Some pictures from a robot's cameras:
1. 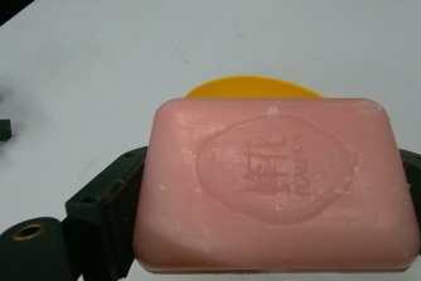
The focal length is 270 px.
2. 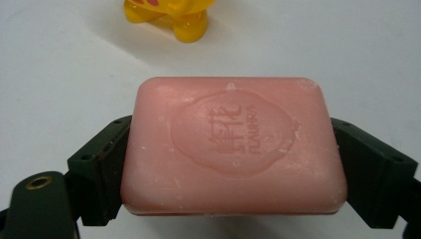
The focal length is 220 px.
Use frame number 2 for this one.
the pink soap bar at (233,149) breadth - 5 cm
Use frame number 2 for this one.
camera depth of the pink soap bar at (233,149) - 7 cm
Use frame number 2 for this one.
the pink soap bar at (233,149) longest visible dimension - 8 cm
